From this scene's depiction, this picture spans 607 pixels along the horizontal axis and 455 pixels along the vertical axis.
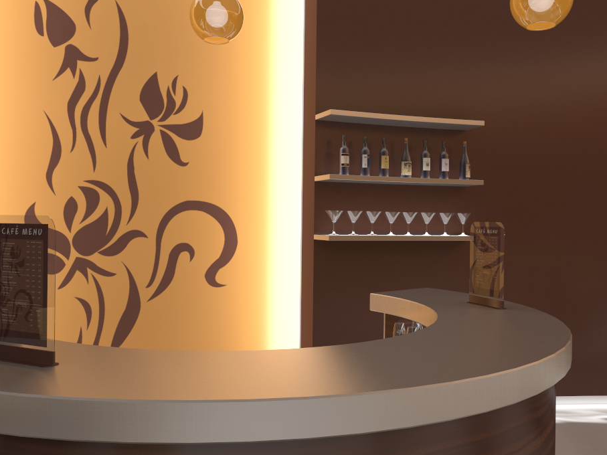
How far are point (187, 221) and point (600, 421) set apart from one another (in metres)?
3.53

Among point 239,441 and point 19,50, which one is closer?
point 239,441

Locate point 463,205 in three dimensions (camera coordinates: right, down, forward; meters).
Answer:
(1.27, -0.17, 4.71)

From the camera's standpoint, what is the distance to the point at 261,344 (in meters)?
4.95

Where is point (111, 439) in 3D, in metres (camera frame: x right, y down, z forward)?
(-0.43, 0.48, 1.34)

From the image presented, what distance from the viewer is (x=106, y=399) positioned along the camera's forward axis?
1342 mm

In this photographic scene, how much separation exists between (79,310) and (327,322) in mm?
1775

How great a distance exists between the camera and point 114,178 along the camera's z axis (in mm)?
4302

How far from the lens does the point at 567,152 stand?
4861 mm

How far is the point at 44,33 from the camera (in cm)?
404

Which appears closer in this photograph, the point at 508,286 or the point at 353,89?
the point at 353,89

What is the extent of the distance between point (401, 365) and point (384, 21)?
3434 millimetres

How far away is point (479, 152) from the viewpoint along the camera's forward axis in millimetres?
4737

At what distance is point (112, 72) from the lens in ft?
14.0

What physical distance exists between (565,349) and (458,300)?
3.72 ft

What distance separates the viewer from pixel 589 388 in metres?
4.90

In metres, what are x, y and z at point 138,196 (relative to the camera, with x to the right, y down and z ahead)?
(-1.22, -0.23, 4.40)

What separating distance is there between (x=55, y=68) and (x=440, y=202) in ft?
9.78

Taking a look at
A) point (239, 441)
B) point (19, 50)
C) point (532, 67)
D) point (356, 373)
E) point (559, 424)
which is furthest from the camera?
point (532, 67)

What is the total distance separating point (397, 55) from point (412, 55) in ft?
0.41

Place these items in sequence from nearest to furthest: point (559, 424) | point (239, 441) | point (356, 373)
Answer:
point (239, 441) → point (356, 373) → point (559, 424)

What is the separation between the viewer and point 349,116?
4.13 m

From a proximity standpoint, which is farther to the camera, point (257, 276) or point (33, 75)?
point (257, 276)
